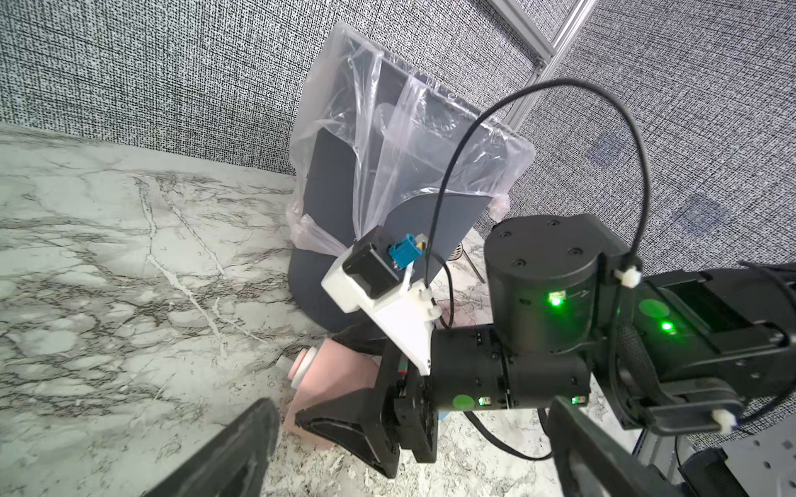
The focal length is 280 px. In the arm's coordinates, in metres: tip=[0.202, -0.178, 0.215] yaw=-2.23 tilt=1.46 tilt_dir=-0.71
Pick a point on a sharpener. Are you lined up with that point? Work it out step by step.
Sharpener: pixel (340, 370)
Where the gripper would land if lowered vertically: below the image
Offset right in the image ≈ 0.001 m
Offset up in the image ≈ 0.093 m
Image right, in the arm's axes = (cos(yaw), sin(yaw)) = (cos(-2.23), sin(-2.23)) = (-0.612, -0.790)
Image up, in the arm's axes = (-sin(yaw), cos(yaw)) = (0.790, -0.612)
Move = offset right · image right + offset up · image up = 0.001 · (-0.612, -0.790) + 0.093 · (0.790, -0.612) = (0.073, -0.058) m
New position = tip + move = (0.202, -0.178) + (0.073, -0.058) = (0.275, -0.236) m
Distance to move = √(0.073² + (-0.058)²) = 0.093 m
Lined up (within 0.02 m)? 0.093 ≥ 0.02, so no
